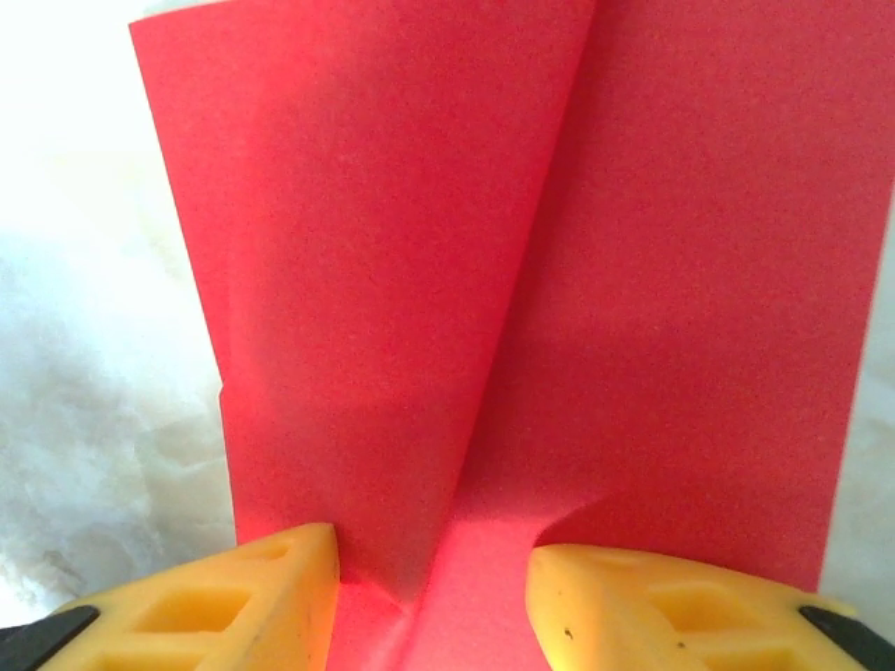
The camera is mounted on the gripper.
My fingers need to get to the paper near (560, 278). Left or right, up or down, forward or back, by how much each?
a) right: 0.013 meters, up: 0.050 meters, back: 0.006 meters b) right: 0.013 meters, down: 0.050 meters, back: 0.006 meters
a

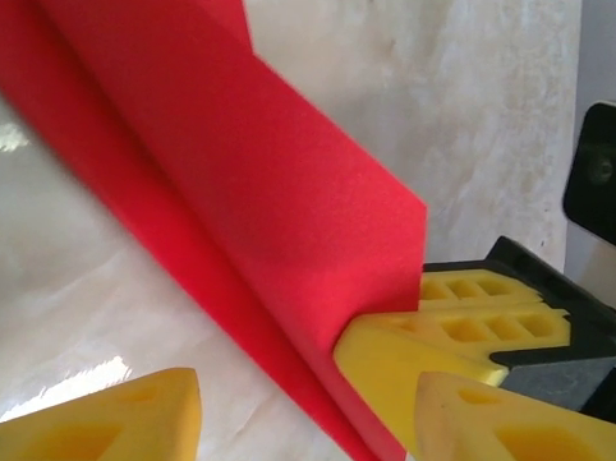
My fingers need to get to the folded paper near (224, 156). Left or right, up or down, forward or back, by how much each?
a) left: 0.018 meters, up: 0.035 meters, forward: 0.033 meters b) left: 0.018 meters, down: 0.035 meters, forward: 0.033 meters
a

